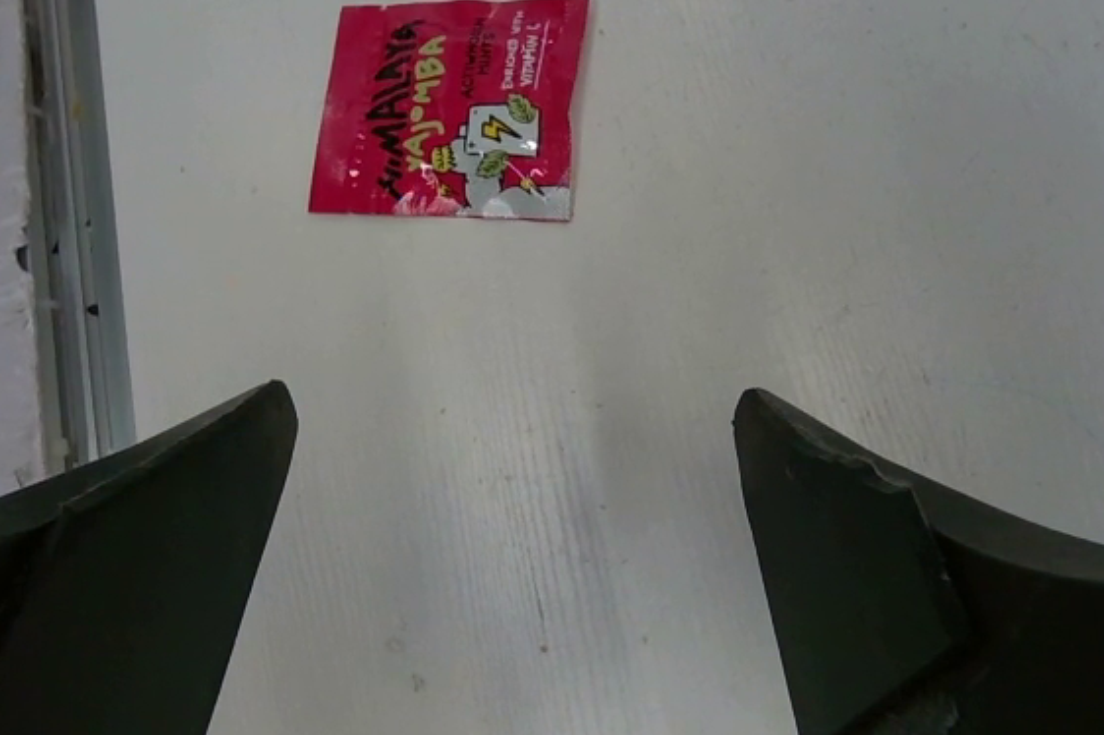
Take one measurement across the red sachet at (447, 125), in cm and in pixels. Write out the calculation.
True size ~ 8.7 cm
Edge pixels: (444, 214), (452, 2)
Apparent size = sqrt((452 - 444)**2 + (214 - 2)**2) = 212 px
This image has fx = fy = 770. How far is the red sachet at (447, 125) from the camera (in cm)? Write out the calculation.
Distance from the camera = focal length * true size / apparent size = 770 * 8.7 / 212 = 31.6 cm
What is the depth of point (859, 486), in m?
0.095
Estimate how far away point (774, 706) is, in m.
0.242
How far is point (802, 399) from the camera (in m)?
0.254
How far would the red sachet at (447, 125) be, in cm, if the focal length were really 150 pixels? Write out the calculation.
Distance from the camera = focal length * true size / apparent size = 150 * 8.7 / 212 = 6.2 cm
